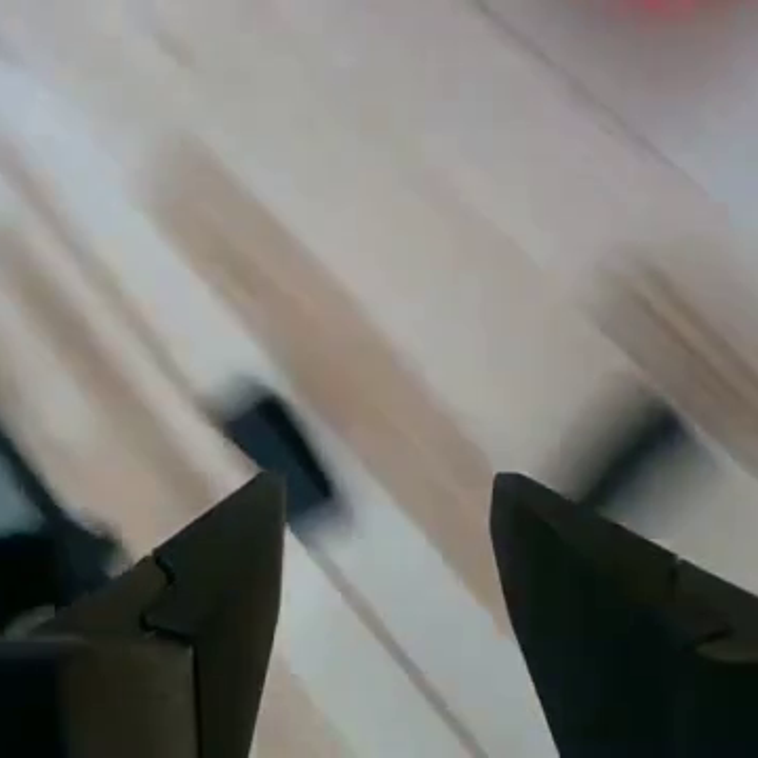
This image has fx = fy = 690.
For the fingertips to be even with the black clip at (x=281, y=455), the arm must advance 0.137 meters.
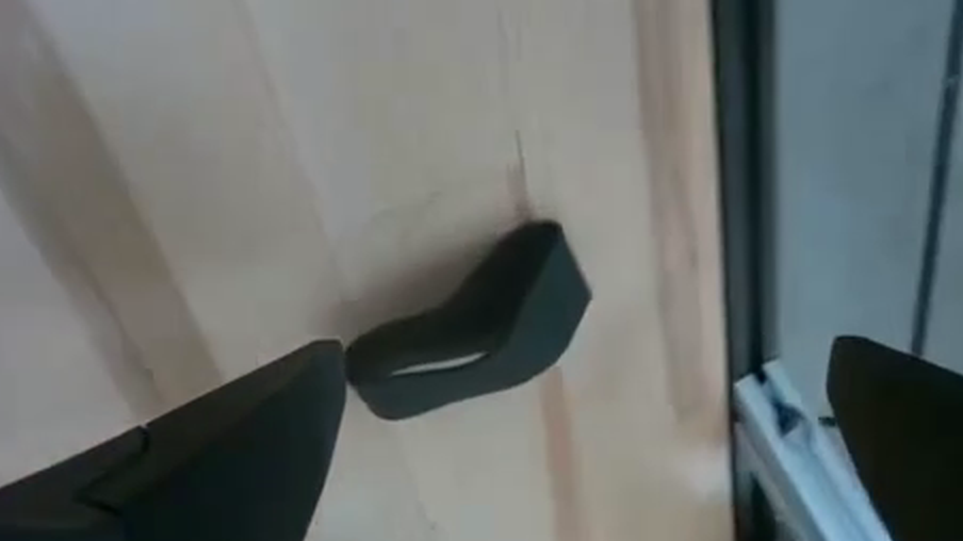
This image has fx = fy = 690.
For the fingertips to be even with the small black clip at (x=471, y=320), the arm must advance 0.038 meters.
